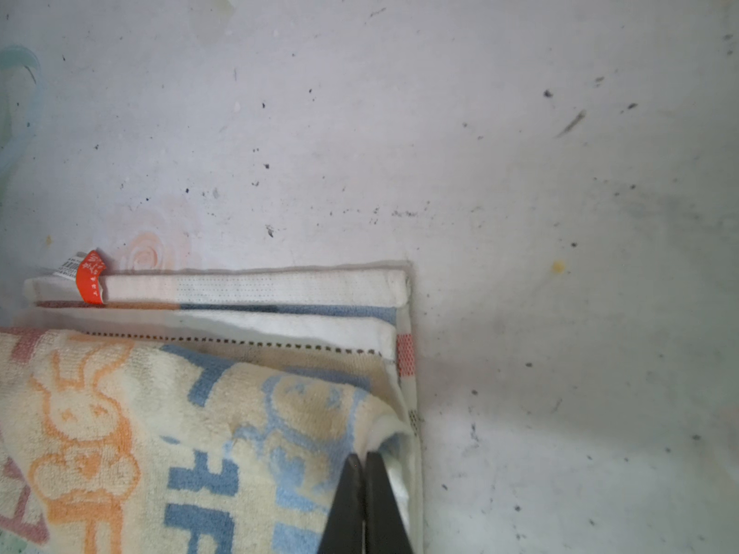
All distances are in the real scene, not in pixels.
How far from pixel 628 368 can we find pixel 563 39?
116mm

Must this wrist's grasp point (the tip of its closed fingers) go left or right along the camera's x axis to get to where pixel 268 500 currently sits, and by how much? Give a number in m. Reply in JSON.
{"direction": "left", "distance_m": 0.041}

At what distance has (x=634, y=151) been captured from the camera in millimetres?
114

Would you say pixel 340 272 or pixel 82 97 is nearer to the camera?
pixel 340 272

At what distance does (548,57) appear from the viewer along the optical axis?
123 mm

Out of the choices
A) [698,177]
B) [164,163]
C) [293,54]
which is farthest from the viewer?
[164,163]

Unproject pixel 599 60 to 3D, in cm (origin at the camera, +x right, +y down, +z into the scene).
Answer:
(8.3, -7.4, 11.9)

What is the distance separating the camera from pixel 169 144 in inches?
6.93

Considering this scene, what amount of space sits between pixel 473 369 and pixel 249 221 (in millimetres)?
125

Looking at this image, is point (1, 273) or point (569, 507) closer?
point (569, 507)

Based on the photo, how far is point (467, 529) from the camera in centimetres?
12.3

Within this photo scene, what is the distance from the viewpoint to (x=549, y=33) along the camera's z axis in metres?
0.12

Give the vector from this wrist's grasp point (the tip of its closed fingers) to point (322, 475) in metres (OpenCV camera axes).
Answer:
(-0.015, 0.015, 0.022)

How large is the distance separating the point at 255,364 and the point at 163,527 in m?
0.09

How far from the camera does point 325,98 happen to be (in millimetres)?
149

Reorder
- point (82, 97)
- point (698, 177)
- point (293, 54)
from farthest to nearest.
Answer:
point (82, 97) → point (293, 54) → point (698, 177)

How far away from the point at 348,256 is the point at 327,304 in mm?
23

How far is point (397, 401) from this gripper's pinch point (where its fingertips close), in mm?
40

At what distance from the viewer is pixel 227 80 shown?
16.6 cm

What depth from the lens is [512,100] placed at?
0.13 meters

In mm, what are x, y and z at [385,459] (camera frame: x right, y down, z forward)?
(6, 64, 114)

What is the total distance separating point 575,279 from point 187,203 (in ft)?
0.62

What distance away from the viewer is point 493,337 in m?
0.12

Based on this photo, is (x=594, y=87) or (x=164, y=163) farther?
(x=164, y=163)

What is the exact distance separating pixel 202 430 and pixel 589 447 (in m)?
0.15

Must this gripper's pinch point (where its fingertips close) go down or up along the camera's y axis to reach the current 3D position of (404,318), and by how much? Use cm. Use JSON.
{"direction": "up", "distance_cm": 3.8}

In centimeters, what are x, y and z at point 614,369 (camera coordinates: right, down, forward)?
(8.8, 3.1, 11.2)
